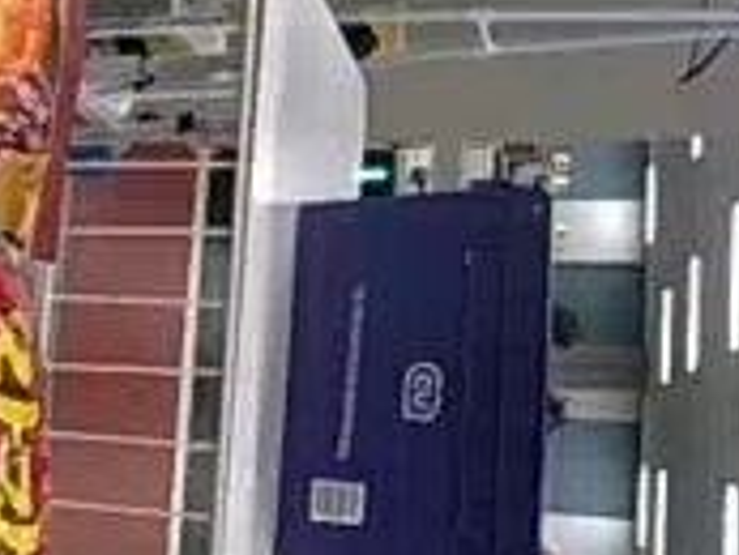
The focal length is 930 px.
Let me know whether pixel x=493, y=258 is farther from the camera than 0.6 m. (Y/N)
Y
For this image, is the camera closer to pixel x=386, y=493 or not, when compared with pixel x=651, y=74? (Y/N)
Y
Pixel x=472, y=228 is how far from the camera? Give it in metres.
1.195 m
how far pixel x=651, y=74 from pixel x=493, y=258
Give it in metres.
1.348 m
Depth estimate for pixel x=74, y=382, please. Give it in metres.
1.984 m
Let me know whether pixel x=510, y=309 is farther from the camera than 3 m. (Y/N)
N
